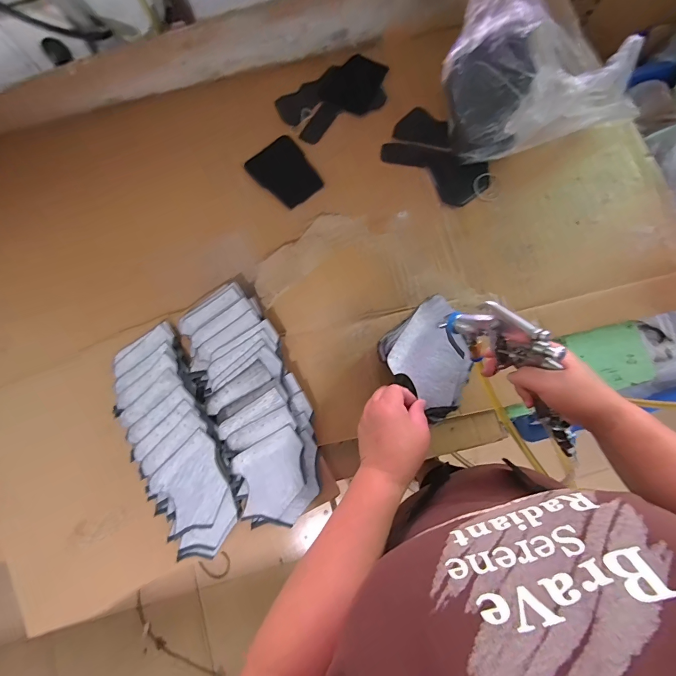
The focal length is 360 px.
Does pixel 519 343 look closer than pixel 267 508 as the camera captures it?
Yes

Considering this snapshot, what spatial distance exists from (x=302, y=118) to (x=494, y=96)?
32.3cm

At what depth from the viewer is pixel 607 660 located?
0.169m

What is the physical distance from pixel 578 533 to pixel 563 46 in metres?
0.658

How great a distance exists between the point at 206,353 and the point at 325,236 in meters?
0.266

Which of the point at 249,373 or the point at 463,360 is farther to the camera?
the point at 249,373

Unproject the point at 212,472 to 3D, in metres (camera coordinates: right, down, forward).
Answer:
(-0.185, 0.198, 0.530)

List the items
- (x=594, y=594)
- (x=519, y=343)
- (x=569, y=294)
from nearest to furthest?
(x=594, y=594)
(x=519, y=343)
(x=569, y=294)

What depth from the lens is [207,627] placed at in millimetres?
1200

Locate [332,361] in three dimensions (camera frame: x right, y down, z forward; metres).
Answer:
(-0.009, 0.037, 0.577)

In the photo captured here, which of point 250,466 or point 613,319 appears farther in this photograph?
point 613,319

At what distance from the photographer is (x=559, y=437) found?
415mm

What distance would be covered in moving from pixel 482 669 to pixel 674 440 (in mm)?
284

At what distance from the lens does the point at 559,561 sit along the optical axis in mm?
218

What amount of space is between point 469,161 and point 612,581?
0.590 m

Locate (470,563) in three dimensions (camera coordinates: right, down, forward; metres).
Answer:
(0.085, 0.144, 0.231)

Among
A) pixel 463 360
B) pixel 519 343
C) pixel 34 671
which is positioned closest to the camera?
pixel 519 343

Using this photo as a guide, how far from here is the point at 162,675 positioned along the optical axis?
115.5 cm

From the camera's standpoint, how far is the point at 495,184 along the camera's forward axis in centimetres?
60.8

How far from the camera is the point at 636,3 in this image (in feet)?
2.750

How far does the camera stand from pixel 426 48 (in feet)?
2.221

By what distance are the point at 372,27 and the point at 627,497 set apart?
2.535 ft

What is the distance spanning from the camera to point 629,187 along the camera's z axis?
611 mm
